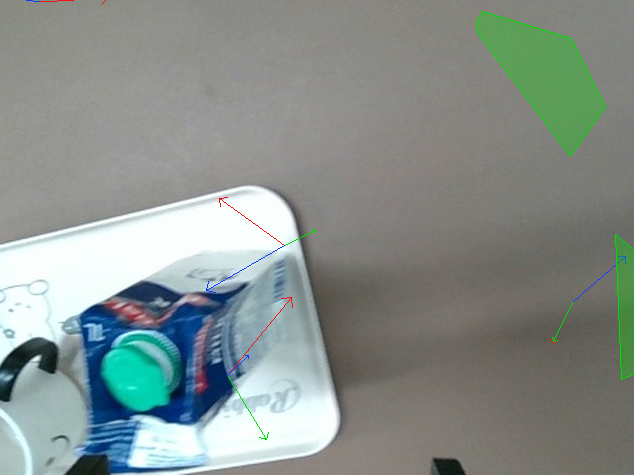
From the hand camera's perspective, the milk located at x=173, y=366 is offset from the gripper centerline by 1.1 centimeters up.
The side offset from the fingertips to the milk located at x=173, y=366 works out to 4.9 centimeters left.
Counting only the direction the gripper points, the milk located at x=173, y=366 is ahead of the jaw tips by 7.6 centimeters.
